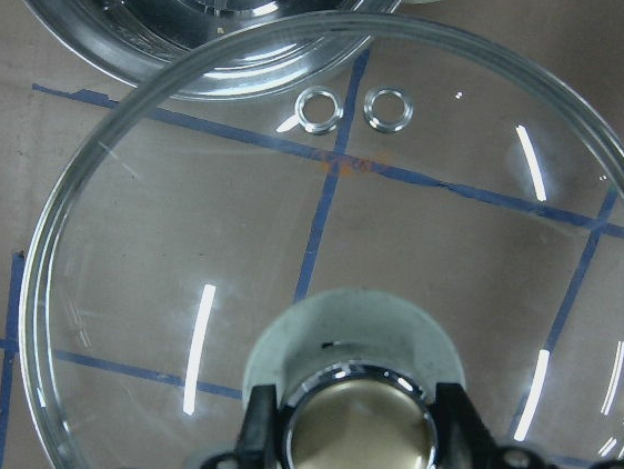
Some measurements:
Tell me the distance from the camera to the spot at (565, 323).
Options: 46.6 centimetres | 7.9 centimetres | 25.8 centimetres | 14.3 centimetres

46.6 centimetres

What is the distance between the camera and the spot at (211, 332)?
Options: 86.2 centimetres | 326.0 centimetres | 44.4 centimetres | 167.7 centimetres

44.4 centimetres

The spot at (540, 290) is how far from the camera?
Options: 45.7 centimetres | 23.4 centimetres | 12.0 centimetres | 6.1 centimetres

45.7 centimetres

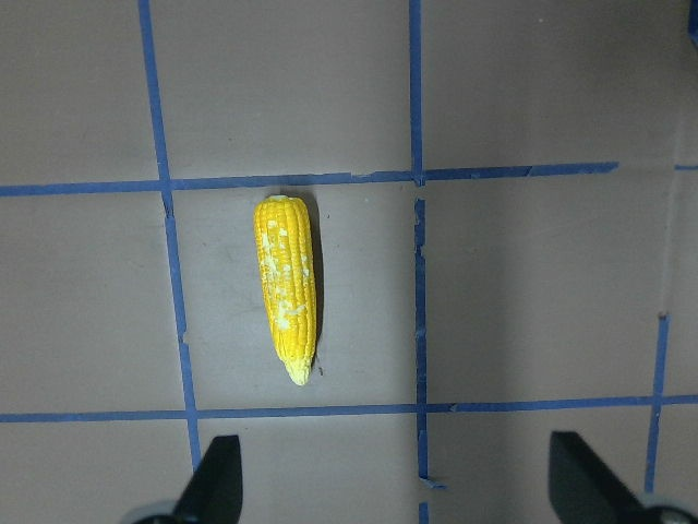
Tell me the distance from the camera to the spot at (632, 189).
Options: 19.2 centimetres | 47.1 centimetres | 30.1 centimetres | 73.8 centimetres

47.1 centimetres

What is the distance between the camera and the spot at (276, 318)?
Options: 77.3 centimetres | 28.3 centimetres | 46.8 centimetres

46.8 centimetres

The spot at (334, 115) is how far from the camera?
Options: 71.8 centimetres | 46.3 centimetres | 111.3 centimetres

46.3 centimetres

